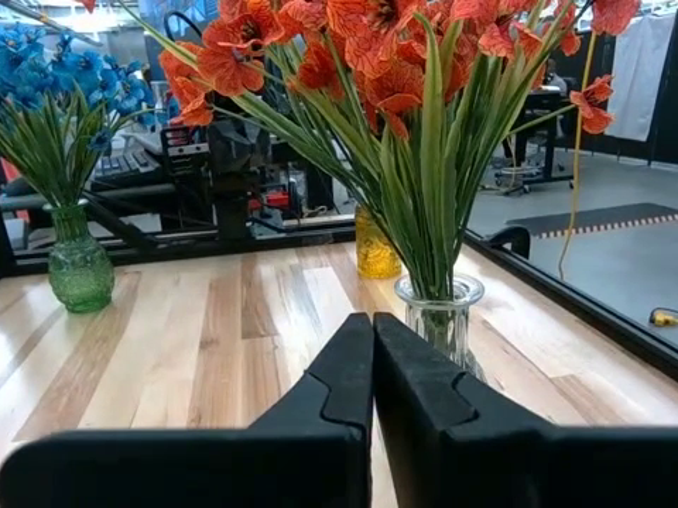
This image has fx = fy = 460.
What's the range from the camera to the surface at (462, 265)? 643 millimetres
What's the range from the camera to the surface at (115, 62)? 470 millimetres
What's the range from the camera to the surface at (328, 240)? 777 millimetres
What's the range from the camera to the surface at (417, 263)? 256 millimetres
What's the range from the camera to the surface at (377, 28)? 205 millimetres
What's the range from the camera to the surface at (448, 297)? 261 millimetres
